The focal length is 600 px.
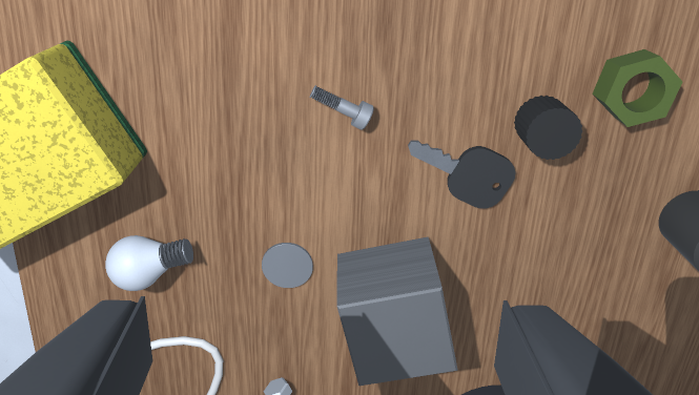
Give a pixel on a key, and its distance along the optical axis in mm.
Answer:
[470,172], 268 mm

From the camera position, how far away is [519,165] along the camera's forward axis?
27.1 cm

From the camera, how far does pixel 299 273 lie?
29.1cm

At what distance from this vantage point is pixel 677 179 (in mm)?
274

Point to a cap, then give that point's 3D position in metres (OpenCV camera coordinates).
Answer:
(548, 127), at (0.079, -0.028, 0.244)

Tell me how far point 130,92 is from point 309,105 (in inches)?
3.06

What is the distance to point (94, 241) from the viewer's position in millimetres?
285

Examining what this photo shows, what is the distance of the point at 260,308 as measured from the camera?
0.992 ft

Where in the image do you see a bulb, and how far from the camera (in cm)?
(144,261), 26.5 cm

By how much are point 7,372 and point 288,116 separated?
0.218m

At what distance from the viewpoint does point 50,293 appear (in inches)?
11.71

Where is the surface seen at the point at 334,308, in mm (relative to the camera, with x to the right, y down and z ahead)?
(-8, 56, 303)

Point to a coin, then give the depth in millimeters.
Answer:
(287, 265), 289 millimeters

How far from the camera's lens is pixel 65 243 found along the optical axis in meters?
0.285

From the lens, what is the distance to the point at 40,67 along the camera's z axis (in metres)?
0.214

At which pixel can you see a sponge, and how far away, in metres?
(11, 156), 0.227 metres

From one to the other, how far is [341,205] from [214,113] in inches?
2.79

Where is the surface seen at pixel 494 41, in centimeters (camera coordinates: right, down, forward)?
(5.9, -6.4, 24.7)

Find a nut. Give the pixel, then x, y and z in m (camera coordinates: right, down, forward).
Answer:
(653, 95), at (0.123, -0.042, 0.251)

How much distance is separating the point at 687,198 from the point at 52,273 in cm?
30.0
